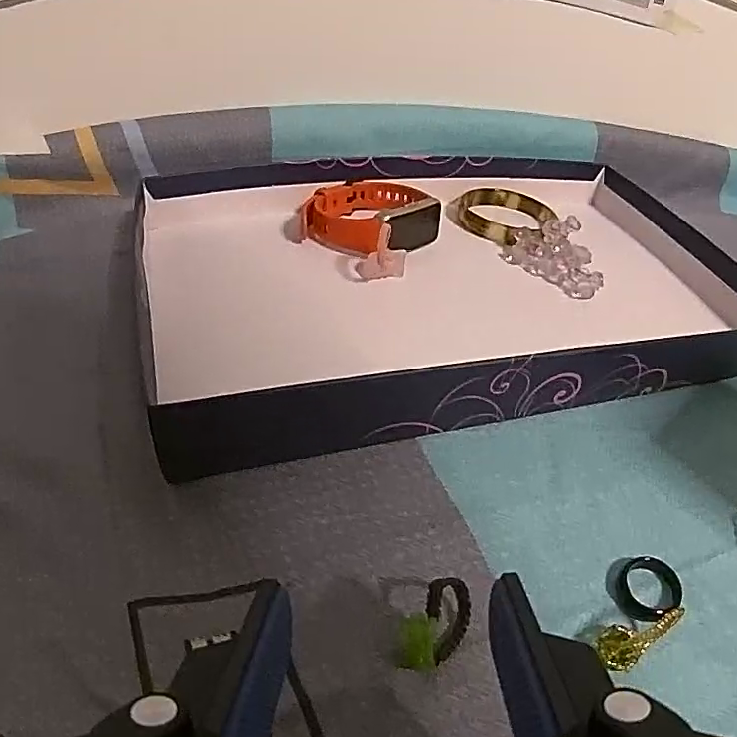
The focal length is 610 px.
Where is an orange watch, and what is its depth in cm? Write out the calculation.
Position in the image: (320, 224)
Endpoints: (300, 218), (439, 218)
Span in pixels = 439 - 300 = 139 px
Physical span ≈ 7.0 cm
Distance = focal length × physical span / span in pixels = 610 × 7.0 / 139 = 30.7 cm
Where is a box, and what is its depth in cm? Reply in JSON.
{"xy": [270, 354], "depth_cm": 23.2}
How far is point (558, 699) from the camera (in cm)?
7.8
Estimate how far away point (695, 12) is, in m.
0.376
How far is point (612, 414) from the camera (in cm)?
23.2
